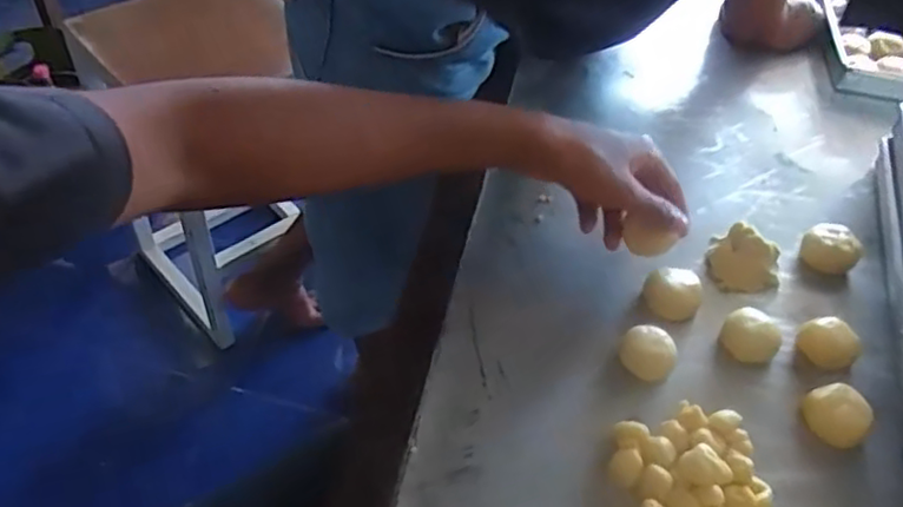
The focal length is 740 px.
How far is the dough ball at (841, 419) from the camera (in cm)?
48.4
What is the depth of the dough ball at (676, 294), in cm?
54.0
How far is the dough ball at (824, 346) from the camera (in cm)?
52.1
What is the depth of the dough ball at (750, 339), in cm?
51.9
